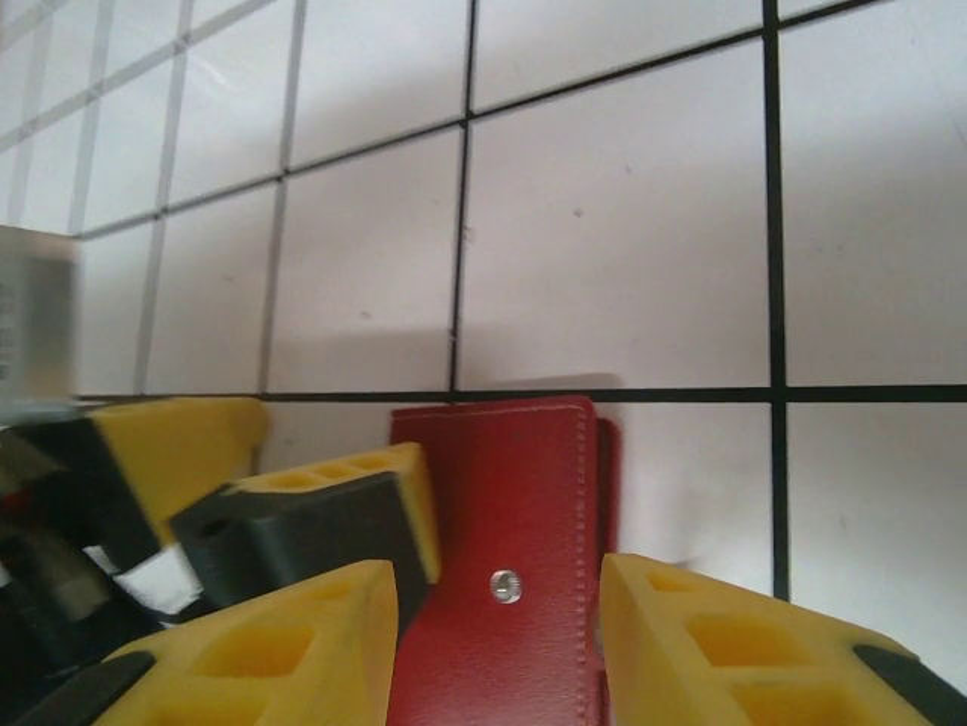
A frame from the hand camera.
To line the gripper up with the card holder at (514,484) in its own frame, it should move 0.6 cm right and 3.1 cm down.
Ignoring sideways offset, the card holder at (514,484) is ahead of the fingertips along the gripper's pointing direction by 6.7 cm.
